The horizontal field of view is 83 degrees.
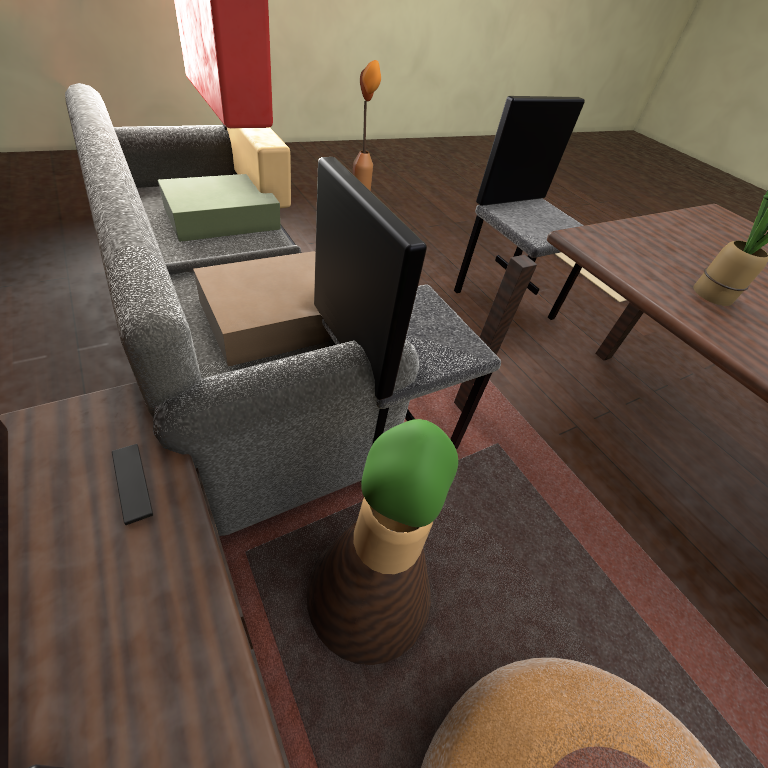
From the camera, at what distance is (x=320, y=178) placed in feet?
3.52

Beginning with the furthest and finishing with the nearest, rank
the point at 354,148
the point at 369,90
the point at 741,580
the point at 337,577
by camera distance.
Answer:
the point at 354,148 > the point at 369,90 > the point at 741,580 > the point at 337,577

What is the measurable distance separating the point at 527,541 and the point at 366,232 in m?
1.12

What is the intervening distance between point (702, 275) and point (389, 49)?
340.7 centimetres

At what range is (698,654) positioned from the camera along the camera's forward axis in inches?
50.60

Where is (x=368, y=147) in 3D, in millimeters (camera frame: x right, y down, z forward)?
(-136, -2080, 3817)

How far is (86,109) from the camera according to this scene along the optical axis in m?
1.49

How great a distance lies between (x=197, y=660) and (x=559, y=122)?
7.620ft

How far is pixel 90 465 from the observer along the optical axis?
0.91 m

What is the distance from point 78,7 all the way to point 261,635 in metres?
3.52

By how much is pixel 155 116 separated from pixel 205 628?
3.55 metres

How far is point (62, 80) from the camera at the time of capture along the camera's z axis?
8.945 ft

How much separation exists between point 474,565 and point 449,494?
25.0 centimetres

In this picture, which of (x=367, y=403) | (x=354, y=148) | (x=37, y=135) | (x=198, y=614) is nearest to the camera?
(x=198, y=614)

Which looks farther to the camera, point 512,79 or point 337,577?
point 512,79

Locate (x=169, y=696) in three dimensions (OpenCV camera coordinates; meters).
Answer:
(-0.331, 0.483, 0.671)

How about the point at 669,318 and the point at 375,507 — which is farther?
the point at 669,318

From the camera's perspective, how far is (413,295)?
0.92m

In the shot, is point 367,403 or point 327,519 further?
point 327,519

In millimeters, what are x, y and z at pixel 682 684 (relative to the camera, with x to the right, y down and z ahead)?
(837, 843, 1218)

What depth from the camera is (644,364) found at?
7.349 ft

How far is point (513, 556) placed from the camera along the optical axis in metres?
1.41

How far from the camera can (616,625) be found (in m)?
1.30
